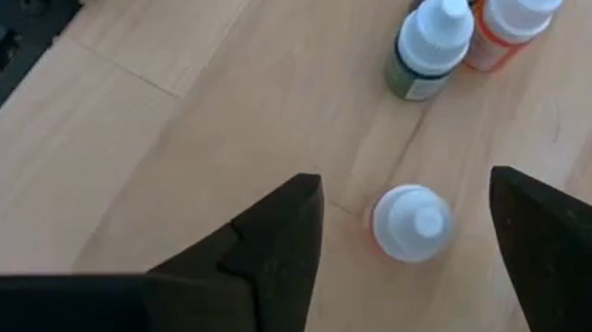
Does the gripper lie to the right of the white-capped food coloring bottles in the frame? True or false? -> false
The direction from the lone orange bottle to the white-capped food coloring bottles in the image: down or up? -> up
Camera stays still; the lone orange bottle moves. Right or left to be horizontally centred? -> left
